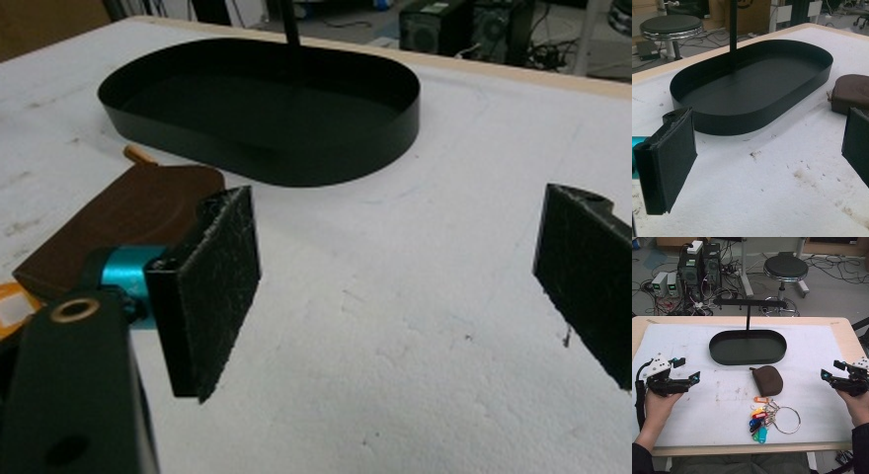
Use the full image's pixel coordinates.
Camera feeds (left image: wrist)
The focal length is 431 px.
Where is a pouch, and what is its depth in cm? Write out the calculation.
Pixel: (121, 224)
Opposite edges: (39, 301), (197, 166)
Apparent size = √((197 − 39)² + (301 − 166)²) = 208 px
Physical size ≈ 10.9 cm
Depth = focal length × physical size ÷ apparent size = 431 × 10.9 ÷ 208 = 22.6 cm
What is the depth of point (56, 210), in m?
0.293
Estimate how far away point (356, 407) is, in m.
0.172
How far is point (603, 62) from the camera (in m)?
1.822
